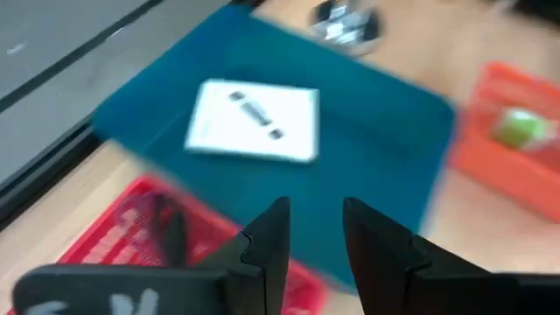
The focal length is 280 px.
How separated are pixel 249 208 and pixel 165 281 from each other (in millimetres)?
219

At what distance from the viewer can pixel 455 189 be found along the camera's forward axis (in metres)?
0.279

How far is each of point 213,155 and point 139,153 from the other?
66 millimetres

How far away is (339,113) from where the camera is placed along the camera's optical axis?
31.3 centimetres

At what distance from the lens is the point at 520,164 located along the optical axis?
238 millimetres

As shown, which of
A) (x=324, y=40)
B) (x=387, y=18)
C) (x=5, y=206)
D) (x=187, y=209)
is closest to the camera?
(x=187, y=209)

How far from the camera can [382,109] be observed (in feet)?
0.941

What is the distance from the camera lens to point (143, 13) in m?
1.539

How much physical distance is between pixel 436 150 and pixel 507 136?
109 mm

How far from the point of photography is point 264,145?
26.8 cm

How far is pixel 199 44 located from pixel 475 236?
318 mm

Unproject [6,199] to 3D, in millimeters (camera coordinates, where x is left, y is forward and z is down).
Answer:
(213, 217, 30)

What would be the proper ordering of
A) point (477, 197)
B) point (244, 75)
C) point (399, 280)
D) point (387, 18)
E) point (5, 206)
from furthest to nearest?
point (387, 18) → point (244, 75) → point (477, 197) → point (5, 206) → point (399, 280)

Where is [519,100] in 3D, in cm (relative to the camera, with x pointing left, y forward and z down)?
(-25.3, 29.9, -6.5)

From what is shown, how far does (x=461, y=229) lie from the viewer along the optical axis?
259 mm

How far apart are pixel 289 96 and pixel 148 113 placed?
5.44 inches

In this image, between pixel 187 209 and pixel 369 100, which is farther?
pixel 369 100

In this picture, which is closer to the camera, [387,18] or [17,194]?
[17,194]

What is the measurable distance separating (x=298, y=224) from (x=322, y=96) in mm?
147

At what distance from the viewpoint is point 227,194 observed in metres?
0.257

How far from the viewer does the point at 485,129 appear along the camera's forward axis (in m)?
0.315

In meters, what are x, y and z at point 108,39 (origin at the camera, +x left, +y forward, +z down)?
(0.885, 1.421, -0.612)

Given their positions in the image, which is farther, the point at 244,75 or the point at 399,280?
the point at 244,75
